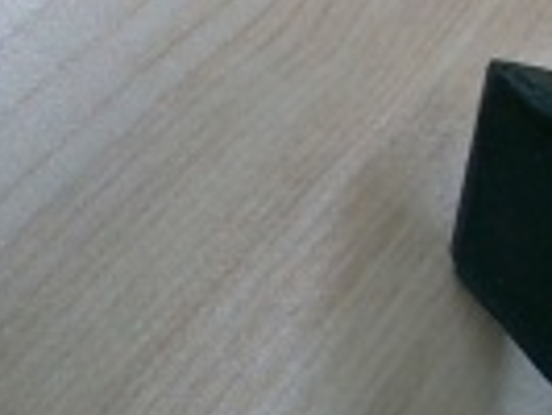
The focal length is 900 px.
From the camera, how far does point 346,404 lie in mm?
103

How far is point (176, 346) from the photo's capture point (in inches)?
3.96

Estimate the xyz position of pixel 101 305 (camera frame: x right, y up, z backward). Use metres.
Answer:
(-0.019, -0.011, -0.100)

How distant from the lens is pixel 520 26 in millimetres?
126

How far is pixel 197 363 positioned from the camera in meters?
0.100

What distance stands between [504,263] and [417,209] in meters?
0.022

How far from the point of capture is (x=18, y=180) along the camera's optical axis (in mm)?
102

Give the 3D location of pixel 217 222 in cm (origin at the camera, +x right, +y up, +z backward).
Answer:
(-0.7, -0.2, -10.7)

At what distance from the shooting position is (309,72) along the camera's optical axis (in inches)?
4.59

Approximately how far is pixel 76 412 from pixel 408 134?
52mm

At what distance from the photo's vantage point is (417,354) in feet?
0.351

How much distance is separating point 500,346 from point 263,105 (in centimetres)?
3.8

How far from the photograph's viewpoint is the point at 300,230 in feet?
0.358

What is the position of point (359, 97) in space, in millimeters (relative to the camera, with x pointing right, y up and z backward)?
(10, 14, -117)

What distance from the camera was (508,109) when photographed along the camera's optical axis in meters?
0.088

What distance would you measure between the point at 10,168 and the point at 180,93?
2.3 centimetres

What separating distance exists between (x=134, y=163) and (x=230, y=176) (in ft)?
0.037
